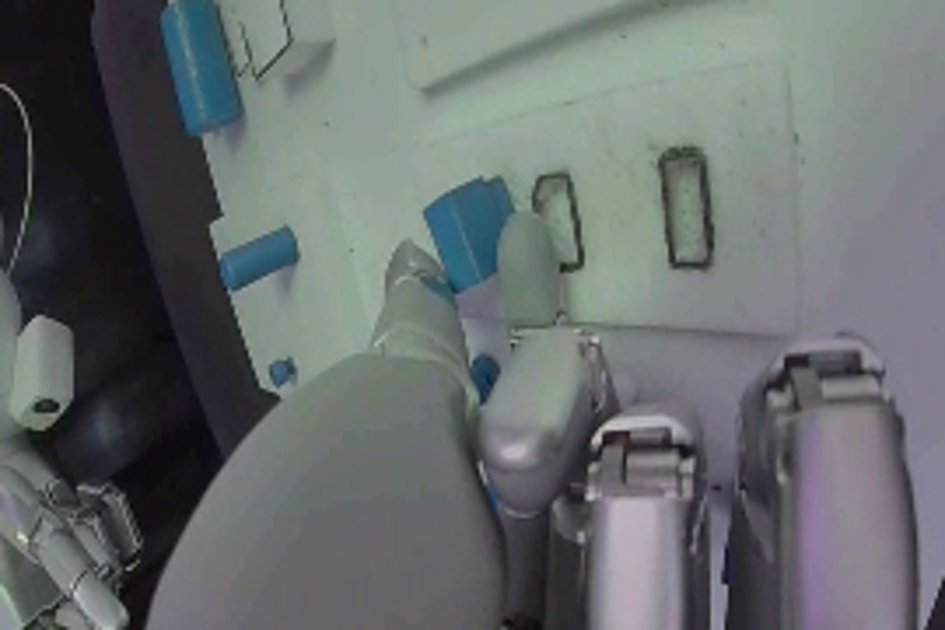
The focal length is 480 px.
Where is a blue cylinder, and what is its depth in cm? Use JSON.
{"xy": [194, 43], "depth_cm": 20.1}
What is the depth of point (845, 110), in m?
0.078
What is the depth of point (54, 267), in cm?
75.4
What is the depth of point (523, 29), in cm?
11.4
